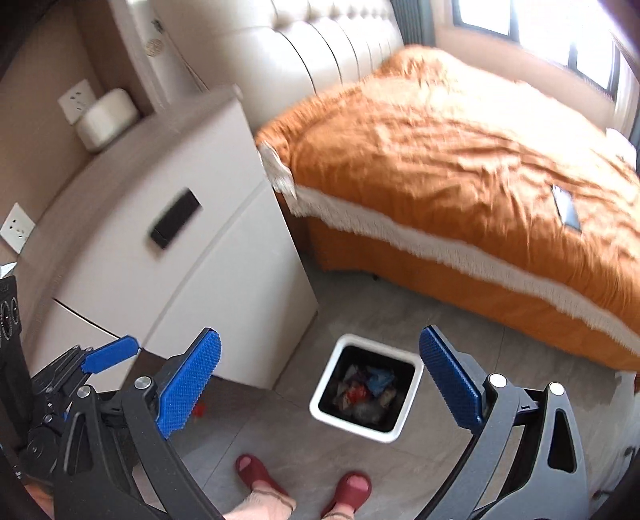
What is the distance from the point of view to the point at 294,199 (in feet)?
1.965

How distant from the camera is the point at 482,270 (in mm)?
490

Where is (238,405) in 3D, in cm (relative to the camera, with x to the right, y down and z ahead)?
(-28.8, 50.8, 73.6)

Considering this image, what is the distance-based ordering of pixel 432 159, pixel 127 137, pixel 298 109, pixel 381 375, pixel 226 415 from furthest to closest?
pixel 226 415, pixel 381 375, pixel 298 109, pixel 432 159, pixel 127 137

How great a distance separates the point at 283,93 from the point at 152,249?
0.561m

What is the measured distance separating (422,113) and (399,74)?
20.28 inches

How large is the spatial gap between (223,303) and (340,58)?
2.995 ft

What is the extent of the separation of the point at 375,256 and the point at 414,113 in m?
0.489

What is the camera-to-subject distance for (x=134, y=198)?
0.192 metres

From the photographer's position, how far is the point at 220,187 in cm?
29.9

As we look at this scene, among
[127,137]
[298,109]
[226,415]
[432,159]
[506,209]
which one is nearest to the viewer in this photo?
[127,137]

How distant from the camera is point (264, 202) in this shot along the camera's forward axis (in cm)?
39.6

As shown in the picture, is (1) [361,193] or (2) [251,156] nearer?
(2) [251,156]

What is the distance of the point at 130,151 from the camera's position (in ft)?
0.641

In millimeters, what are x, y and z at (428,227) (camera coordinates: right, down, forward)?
(234, -76, 491)

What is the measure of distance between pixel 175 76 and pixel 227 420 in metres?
1.066

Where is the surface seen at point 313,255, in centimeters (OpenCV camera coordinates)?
(-2.1, -2.7, 81.4)

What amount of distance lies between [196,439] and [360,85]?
1.535 m

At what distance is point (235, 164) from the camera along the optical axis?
307mm

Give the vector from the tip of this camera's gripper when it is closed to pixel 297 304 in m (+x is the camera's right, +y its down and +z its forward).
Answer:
(-0.060, 0.076, 0.532)

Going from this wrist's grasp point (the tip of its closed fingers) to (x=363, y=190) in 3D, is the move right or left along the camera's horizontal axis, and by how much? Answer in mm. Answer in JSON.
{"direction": "right", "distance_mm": 96}

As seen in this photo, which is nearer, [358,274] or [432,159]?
[432,159]

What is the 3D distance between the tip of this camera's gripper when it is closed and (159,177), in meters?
0.231

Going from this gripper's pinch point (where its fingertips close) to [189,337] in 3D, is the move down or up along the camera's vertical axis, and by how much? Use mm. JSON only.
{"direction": "down", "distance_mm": 79}

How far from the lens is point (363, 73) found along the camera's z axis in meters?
0.849

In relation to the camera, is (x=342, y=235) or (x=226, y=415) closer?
(x=342, y=235)

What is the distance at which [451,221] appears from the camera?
45.6cm
